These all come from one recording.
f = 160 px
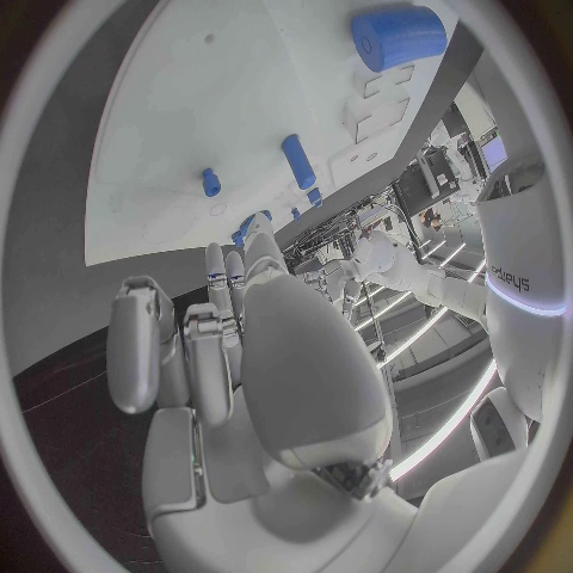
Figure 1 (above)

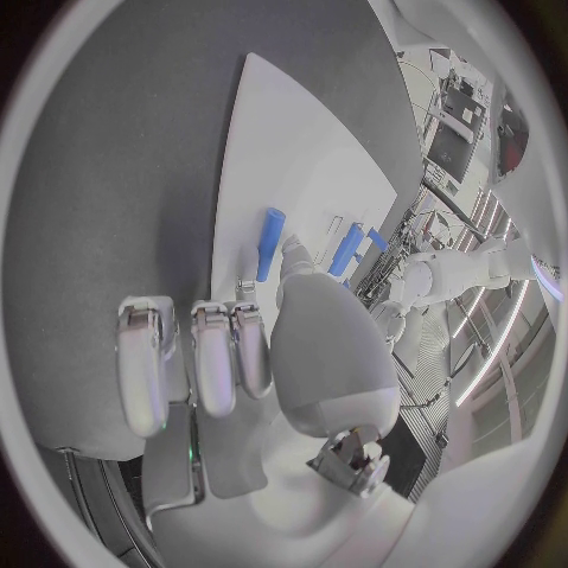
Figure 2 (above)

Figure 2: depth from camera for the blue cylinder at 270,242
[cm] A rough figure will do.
approx. 11 centimeters
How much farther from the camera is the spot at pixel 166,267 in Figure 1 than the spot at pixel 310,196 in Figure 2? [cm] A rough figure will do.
12 centimeters
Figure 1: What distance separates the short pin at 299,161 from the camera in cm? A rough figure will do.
approx. 12 centimeters
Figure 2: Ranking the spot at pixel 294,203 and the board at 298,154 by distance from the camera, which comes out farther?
the spot at pixel 294,203
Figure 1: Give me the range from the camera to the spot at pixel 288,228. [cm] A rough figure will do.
approx. 49 centimeters
